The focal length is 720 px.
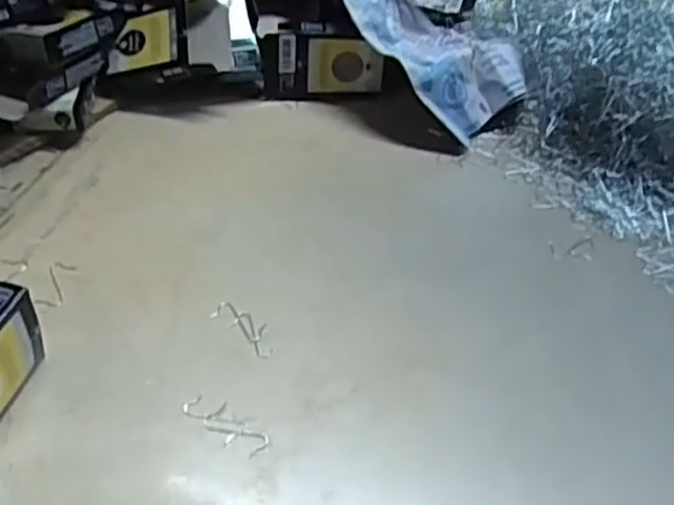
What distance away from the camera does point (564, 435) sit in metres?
0.40

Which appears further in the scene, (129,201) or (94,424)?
(129,201)

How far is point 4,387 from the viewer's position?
0.36 m

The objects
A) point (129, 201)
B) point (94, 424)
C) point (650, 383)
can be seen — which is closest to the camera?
point (94, 424)

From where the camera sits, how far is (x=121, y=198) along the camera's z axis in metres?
0.50

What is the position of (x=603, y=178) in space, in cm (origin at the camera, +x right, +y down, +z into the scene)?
(20.3, -5.7, 54.9)

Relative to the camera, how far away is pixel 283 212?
509 millimetres

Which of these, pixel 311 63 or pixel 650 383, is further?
pixel 311 63

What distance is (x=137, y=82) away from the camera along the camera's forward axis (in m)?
0.56

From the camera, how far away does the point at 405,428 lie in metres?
0.39

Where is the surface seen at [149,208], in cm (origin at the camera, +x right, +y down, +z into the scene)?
(-12.9, -3.0, 49.4)

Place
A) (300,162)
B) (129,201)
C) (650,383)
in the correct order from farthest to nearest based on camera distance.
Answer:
1. (300,162)
2. (129,201)
3. (650,383)

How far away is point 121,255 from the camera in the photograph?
46.2cm

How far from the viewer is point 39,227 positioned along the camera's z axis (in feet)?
1.55

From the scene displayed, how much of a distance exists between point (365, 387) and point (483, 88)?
29.5 centimetres

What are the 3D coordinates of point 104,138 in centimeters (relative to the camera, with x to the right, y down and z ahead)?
(-17.7, -8.7, 54.8)

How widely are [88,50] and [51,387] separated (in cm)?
26.5

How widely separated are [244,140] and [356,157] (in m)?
0.09

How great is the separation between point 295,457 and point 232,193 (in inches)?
8.48

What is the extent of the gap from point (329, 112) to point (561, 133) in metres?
0.19

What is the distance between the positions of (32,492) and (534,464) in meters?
0.25

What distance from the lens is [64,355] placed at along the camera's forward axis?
0.41 metres

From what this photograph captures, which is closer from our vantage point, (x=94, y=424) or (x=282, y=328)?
(x=94, y=424)
